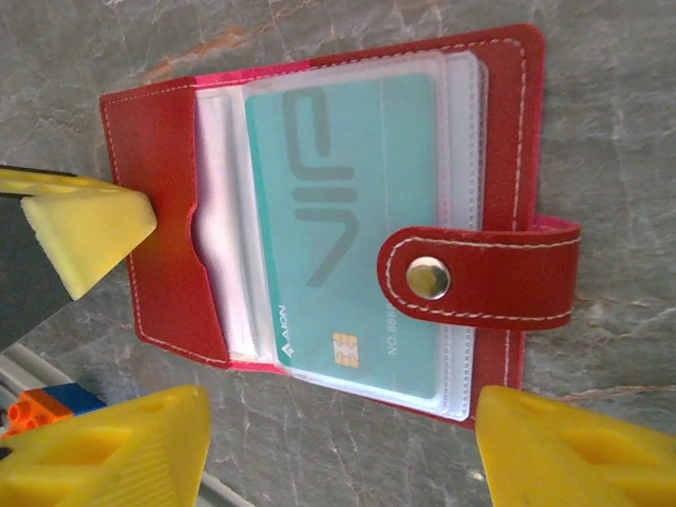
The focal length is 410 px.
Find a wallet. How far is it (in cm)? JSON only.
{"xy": [351, 242], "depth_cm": 11.3}
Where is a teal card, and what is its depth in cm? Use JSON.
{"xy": [343, 152], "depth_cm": 10.7}
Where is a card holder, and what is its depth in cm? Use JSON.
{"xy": [518, 256], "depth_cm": 8.5}
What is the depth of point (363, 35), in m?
0.11
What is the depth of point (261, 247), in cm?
13.1
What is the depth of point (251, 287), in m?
0.14
